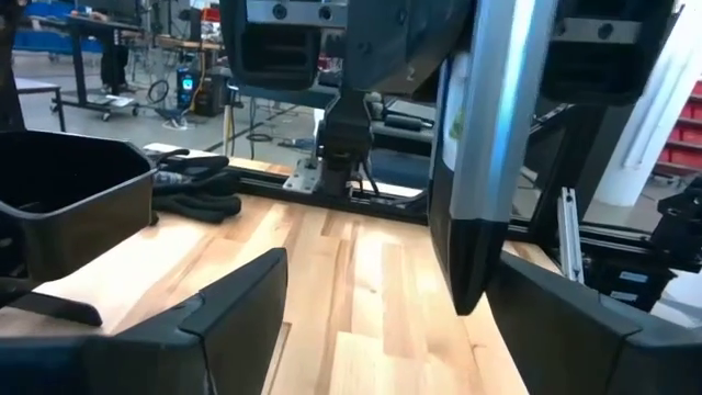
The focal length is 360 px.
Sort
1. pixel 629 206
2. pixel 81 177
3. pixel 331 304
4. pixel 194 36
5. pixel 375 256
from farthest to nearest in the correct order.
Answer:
1. pixel 194 36
2. pixel 629 206
3. pixel 375 256
4. pixel 331 304
5. pixel 81 177

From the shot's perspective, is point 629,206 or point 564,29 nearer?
point 564,29

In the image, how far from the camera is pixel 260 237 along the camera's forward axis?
478 millimetres

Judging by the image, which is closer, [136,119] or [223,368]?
[223,368]

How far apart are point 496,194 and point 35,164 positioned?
1.009 feet

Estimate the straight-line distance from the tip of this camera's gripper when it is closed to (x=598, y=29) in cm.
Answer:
13.8

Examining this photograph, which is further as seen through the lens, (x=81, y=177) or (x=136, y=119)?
(x=136, y=119)

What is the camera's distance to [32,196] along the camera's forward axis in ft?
0.822

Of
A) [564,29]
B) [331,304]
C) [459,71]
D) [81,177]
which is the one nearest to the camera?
[459,71]

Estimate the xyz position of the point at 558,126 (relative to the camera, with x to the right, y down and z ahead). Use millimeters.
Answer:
(310, -112, 534)

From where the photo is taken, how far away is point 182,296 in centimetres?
34.7

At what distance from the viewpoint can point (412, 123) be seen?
106.2 cm

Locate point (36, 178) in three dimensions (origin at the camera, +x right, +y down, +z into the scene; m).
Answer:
(-0.227, -0.016, 0.250)

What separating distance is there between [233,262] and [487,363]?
29.1cm

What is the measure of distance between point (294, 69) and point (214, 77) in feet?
16.135

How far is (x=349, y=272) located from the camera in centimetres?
43.5

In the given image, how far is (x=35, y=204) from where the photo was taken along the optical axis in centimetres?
25.1

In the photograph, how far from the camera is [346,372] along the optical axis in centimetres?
29.6

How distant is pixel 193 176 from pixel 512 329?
21.16 inches

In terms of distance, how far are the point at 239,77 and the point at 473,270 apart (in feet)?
0.428

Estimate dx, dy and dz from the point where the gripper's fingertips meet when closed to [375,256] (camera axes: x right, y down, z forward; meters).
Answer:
(0.019, 0.056, 0.372)

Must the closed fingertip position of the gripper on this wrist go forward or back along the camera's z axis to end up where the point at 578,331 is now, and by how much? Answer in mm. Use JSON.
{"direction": "back", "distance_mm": 44}

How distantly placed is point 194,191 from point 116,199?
0.328m

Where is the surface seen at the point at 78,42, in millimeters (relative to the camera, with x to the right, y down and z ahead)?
(-2739, -1574, 3486)

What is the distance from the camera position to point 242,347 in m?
0.071

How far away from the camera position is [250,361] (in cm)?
7.6

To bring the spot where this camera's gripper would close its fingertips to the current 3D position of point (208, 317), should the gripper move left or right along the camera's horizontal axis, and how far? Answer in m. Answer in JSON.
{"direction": "left", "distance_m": 0.036}
